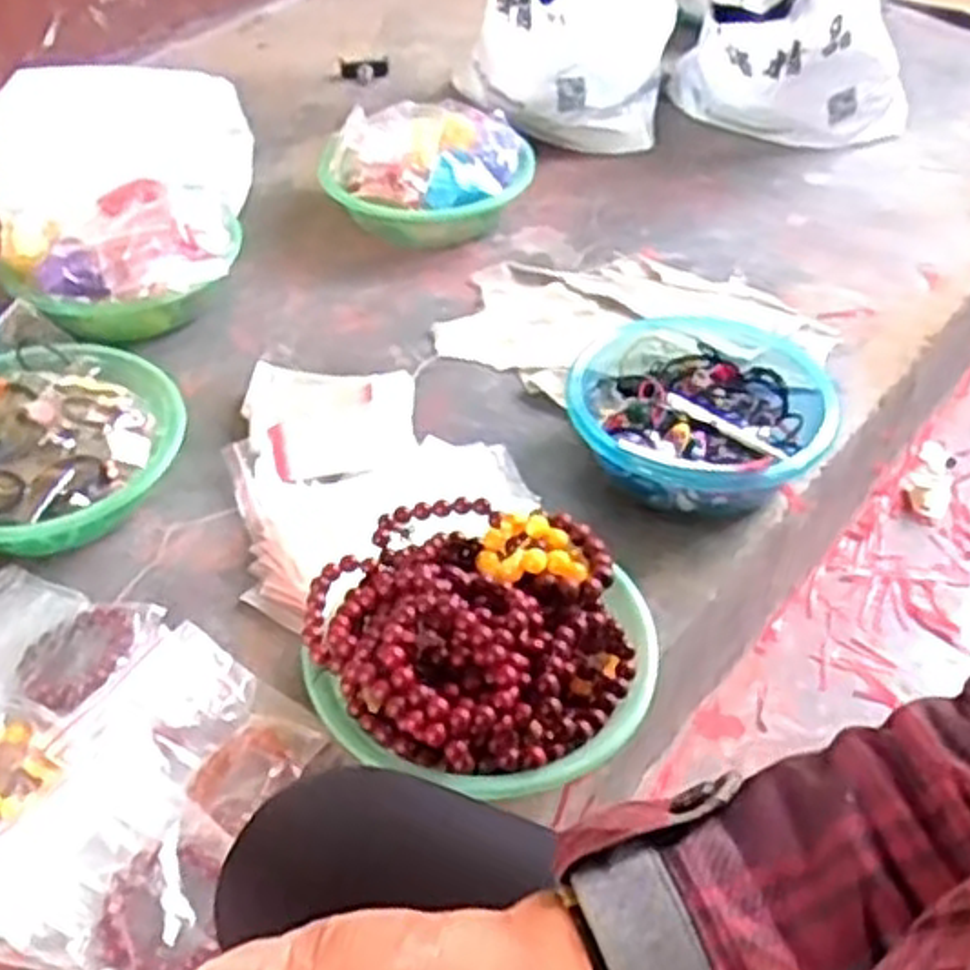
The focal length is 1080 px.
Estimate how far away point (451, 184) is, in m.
1.15
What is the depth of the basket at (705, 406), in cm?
96.0
